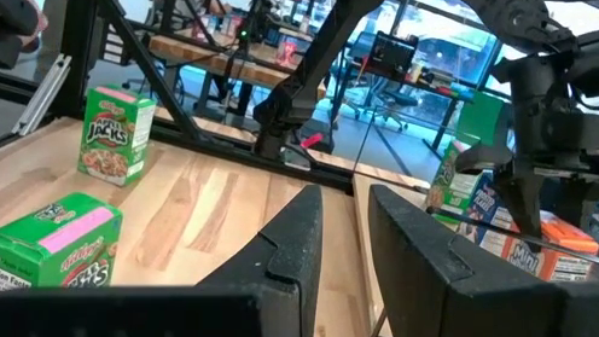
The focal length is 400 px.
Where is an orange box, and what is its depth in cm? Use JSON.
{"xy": [553, 266], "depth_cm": 36.5}
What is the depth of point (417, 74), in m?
4.014
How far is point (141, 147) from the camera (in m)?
0.550
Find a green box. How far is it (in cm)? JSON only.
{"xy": [51, 250], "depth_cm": 23.0}
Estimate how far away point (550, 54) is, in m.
0.423
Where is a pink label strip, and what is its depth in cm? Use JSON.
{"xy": [99, 215], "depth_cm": 27.2}
